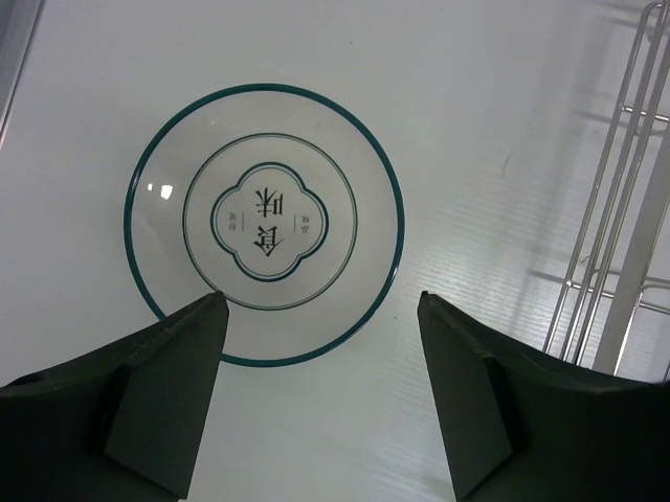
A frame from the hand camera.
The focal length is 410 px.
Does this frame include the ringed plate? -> Yes
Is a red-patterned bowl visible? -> No
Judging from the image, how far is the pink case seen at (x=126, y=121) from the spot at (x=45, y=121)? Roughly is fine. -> No pink case in view, so I can't say.
